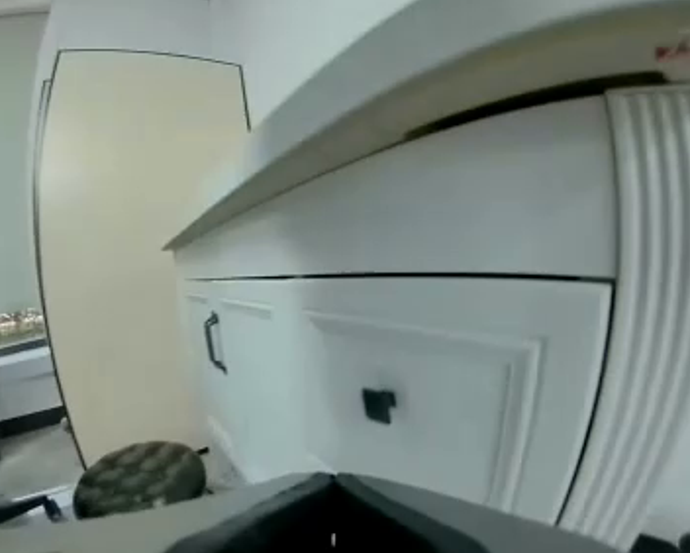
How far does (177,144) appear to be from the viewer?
1105 mm

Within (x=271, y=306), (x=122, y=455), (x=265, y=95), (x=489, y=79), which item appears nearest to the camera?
(x=489, y=79)

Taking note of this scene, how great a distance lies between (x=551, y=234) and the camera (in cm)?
13.6

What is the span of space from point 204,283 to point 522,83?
574 millimetres

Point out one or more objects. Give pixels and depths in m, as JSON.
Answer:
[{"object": "drawer knob", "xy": [377, 404], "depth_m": 0.228}, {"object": "door handle", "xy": [208, 340], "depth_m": 0.563}]

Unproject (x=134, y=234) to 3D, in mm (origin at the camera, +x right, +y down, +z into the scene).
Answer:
(-757, -177, 952)

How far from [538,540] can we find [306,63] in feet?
4.098

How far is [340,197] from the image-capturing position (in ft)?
0.812

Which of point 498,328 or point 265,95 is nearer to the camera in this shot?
point 498,328

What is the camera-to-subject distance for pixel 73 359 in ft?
2.451

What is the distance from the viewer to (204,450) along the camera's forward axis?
3.060 ft

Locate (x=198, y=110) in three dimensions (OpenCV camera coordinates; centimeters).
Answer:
(-62.8, -75.0, 118.4)

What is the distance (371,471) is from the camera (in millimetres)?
250

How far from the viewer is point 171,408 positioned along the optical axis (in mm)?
911

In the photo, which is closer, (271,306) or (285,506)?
(285,506)

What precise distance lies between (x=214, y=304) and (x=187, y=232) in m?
0.146

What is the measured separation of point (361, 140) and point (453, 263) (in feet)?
0.335

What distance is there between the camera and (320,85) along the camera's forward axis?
17.9 centimetres
